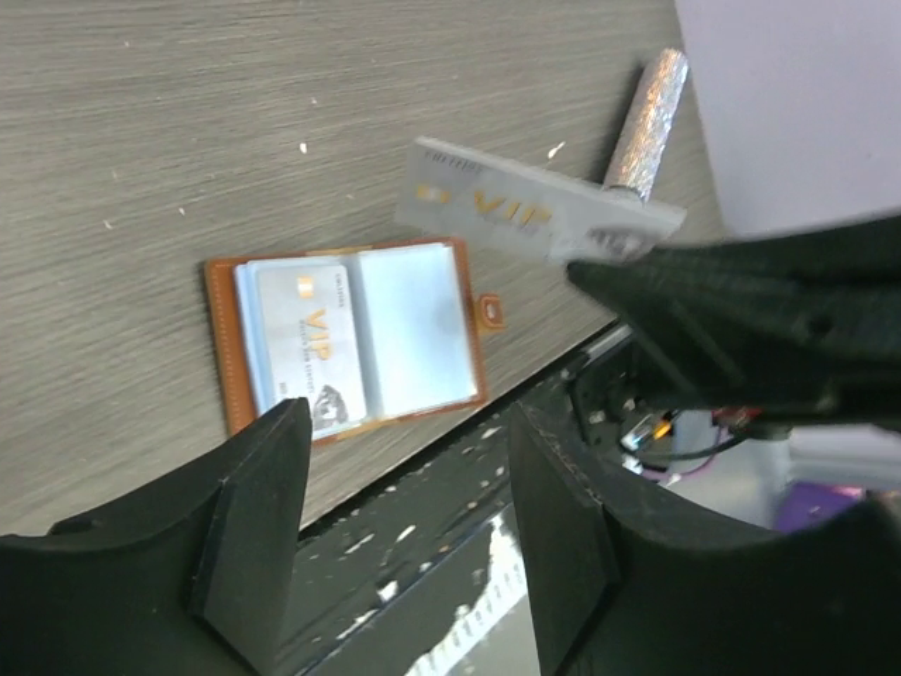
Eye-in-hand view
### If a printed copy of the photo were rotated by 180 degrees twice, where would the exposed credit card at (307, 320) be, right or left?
Left

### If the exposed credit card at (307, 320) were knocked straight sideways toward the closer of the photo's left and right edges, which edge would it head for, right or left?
Left

